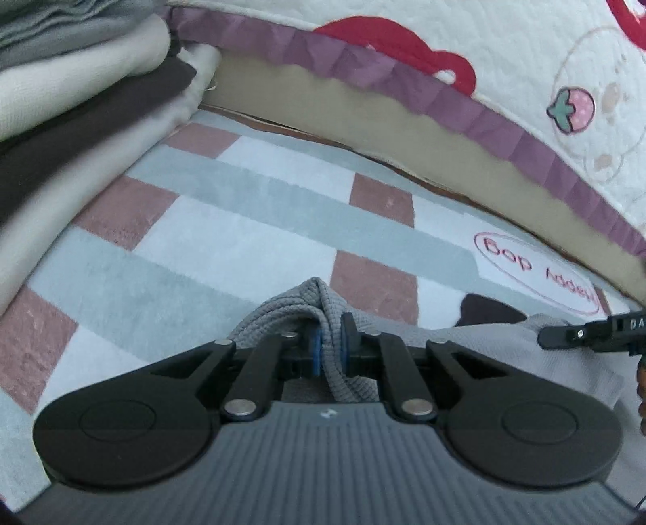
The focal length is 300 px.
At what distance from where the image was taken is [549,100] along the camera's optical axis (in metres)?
0.249

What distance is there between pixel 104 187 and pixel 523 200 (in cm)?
47.2

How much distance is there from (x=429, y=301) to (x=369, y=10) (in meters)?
0.289

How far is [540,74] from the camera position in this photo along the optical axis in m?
0.234

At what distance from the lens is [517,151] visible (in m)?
0.302

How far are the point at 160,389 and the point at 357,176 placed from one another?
11.28 inches

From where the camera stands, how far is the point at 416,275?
0.775 feet

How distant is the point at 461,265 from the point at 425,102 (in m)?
0.182

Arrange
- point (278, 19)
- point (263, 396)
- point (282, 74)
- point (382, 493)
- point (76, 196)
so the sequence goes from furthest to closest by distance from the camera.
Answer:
point (282, 74)
point (278, 19)
point (76, 196)
point (263, 396)
point (382, 493)

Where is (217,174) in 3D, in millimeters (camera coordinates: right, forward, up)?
(-97, 251, 69)

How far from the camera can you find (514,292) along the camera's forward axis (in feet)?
0.861

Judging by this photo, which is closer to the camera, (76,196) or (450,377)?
(450,377)

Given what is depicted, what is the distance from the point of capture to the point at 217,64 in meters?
0.300

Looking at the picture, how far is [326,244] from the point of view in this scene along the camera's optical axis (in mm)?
230

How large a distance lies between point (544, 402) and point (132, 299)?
0.640 feet

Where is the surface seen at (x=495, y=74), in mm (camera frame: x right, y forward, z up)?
(185, 253, 195)

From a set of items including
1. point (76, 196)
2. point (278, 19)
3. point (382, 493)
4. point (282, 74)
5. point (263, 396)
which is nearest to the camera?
point (382, 493)

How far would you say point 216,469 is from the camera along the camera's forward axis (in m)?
0.042

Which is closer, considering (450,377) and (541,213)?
(450,377)

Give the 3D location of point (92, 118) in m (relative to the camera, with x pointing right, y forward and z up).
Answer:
(-0.166, 0.150, 0.094)

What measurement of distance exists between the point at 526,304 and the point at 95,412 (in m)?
0.331

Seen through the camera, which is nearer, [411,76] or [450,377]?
[450,377]

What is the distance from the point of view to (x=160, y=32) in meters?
0.181
